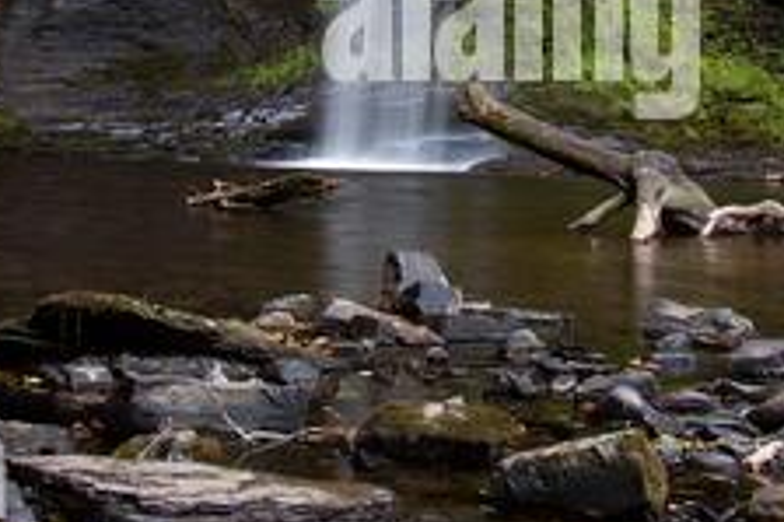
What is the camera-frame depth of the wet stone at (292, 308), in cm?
685.9
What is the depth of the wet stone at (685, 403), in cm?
517.6
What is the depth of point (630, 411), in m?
4.980
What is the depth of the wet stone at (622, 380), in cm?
538.1
